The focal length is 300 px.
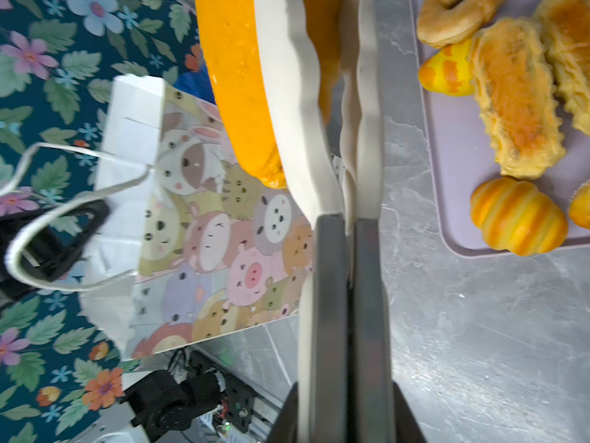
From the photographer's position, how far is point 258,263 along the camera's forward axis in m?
0.330

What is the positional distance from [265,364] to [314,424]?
0.520m

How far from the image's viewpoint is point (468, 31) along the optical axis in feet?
0.989

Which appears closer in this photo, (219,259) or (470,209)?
(219,259)

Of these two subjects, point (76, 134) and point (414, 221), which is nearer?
point (414, 221)

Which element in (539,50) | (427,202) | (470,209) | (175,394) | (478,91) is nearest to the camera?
(539,50)

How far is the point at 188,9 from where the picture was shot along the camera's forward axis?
2.649ft

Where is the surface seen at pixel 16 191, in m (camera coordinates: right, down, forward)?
(-0.502, -0.051, 0.649)

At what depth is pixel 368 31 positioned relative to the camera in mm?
93

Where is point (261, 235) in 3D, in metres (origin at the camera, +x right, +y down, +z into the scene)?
(-0.031, 0.013, 0.322)

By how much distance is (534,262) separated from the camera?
0.281m

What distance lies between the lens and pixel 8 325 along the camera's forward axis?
65.8 cm

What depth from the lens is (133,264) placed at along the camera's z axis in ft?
1.097

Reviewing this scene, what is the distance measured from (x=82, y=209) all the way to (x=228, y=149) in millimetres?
156

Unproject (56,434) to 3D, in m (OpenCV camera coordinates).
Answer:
(-0.500, 0.426, 0.738)

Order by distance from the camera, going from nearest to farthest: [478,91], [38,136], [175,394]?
[478,91]
[175,394]
[38,136]

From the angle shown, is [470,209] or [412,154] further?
[412,154]

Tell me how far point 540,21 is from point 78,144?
0.802m

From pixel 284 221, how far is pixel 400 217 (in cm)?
15.7

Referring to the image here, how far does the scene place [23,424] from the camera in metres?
0.696

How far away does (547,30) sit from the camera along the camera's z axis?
0.820ft

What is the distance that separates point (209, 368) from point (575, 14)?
733mm

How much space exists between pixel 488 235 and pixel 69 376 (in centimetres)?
87.0
